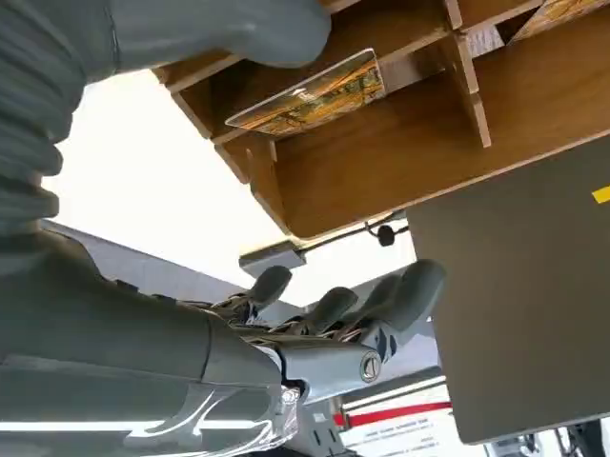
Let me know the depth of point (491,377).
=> 25.8 centimeters
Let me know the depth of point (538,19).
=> 18.1 centimeters
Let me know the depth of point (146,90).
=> 27.1 centimeters
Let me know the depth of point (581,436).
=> 157.2 centimeters
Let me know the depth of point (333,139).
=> 22.7 centimeters
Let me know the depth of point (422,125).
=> 20.6 centimeters
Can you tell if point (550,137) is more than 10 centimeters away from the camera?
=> Yes
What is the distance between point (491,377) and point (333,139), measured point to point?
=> 18.3 centimeters
